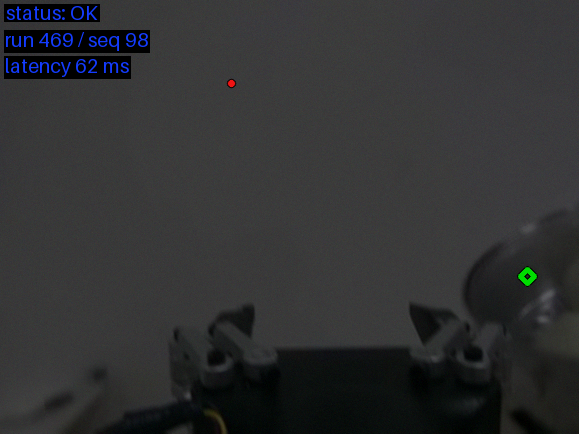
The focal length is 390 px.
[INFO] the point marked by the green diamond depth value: 0.345 m.
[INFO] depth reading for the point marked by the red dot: 0.563 m.
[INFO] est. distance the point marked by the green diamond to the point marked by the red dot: 0.448 m.
